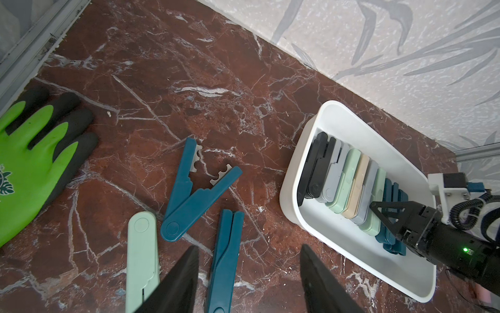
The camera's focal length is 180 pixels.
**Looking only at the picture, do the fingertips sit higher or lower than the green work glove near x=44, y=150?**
lower

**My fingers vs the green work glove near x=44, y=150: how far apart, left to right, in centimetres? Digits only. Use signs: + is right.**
-24.6

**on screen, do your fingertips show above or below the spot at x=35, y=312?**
above

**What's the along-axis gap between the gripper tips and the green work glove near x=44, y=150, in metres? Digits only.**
0.128

